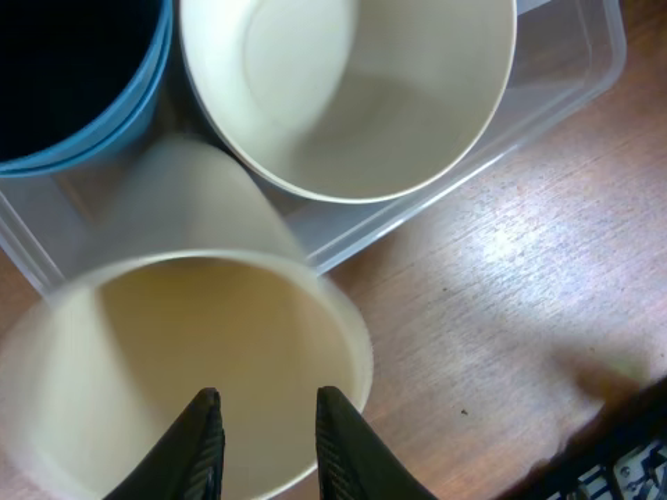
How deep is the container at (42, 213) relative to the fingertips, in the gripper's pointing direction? Approx. 195 millimeters.
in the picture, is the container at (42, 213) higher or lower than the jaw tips In the picture, the container at (42, 213) appears higher than the jaw tips.
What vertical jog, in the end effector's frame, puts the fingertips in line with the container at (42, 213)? It's 32 millimeters down in the gripper's frame.
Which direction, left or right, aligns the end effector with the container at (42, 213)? Hmm, left.
